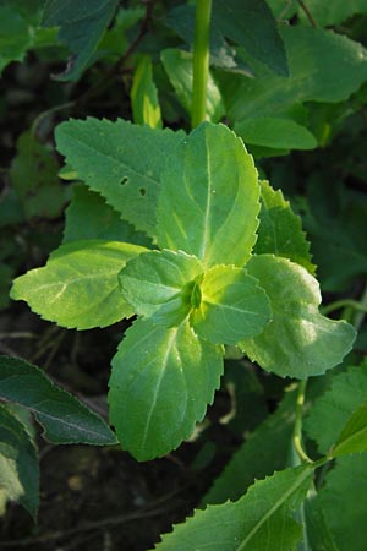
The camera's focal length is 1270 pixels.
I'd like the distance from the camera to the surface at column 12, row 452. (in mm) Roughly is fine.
approximately 451 mm
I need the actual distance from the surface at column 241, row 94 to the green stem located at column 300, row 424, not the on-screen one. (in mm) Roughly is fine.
approximately 143 mm
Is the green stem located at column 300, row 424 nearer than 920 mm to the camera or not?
yes
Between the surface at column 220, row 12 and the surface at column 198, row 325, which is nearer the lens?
the surface at column 198, row 325
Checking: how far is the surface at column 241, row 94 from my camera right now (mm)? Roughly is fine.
approximately 540 mm
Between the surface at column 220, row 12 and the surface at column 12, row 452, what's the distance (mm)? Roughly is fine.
approximately 192 mm
